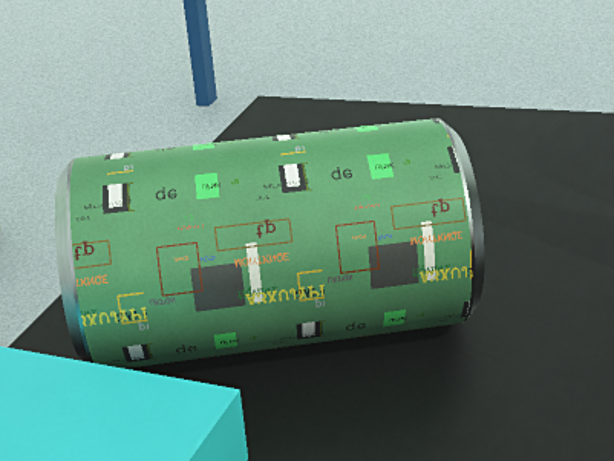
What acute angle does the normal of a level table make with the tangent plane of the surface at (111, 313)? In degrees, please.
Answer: 2°
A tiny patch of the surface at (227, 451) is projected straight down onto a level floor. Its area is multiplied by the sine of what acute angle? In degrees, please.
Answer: 0°
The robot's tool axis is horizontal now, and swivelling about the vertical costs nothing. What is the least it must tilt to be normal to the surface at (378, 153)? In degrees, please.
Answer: 70°
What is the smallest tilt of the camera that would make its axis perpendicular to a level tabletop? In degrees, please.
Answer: 62°
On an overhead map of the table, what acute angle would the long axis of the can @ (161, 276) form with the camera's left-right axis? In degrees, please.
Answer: 7°
